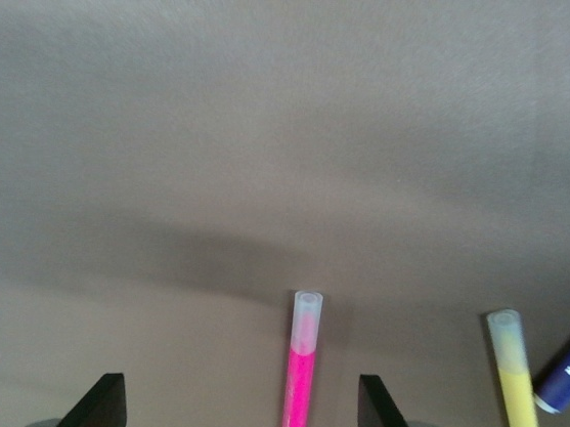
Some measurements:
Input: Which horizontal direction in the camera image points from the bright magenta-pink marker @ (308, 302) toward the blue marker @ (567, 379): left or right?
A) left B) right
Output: B
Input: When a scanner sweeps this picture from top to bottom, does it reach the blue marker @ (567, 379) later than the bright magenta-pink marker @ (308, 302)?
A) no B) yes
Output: B
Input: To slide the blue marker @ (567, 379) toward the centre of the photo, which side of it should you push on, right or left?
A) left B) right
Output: B
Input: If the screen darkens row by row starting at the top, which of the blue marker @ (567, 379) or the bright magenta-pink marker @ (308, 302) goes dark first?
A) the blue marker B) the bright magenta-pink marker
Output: B
